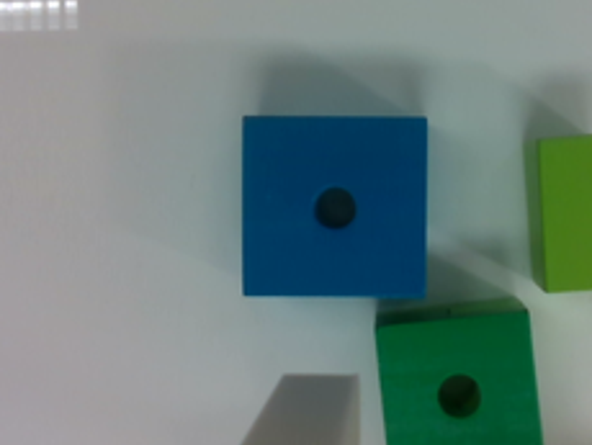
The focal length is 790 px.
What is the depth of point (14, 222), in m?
0.328
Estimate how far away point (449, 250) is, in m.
0.329
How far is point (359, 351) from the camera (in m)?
0.331
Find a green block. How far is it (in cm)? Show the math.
Location: (456, 376)
Opposite edges: (382, 398), (532, 381)
Size in pixels = sqrt((532 - 382)**2 + (398 - 381)**2) = 151 px
Physical size ~ 5.8 cm
Distance from the camera = focal length * physical size / size in pixels = 790 * 5.8 / 151 = 30.3 cm
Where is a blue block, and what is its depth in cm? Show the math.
Location: (297, 158)
Opposite edges: (243, 207), (425, 207)
Size in pixels = 425 - 243 = 182 px
Physical size ~ 6.9 cm
Distance from the camera = focal length * physical size / size in pixels = 790 * 6.9 / 182 = 30.0 cm
